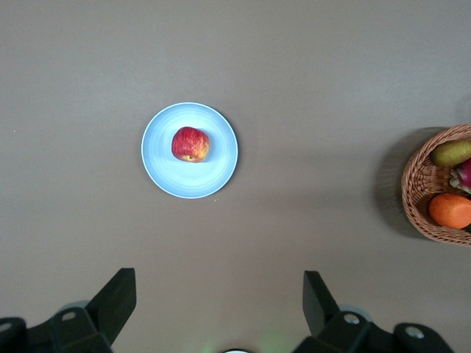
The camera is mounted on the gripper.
Prompt: Hooking the yellow-green fruit at <450, 154> and towing it rightward across the picture would take it which way, away from the centre or toward the centre?
Response: away from the centre

Prompt: If a gripper is opened to exactly fit the blue plate at <184, 179> and then used on the apple, would the opening be too narrow or too wide?
Response: too wide

Prompt: Is the arm more likely to bump nearby things while moving the apple than while moving the blue plate at <184, 179>?
Response: no

Prompt: If the camera were centred on the yellow-green fruit at <450, 154> and should pan to centre the apple, which pan direction would be an error, right or left?
Response: right

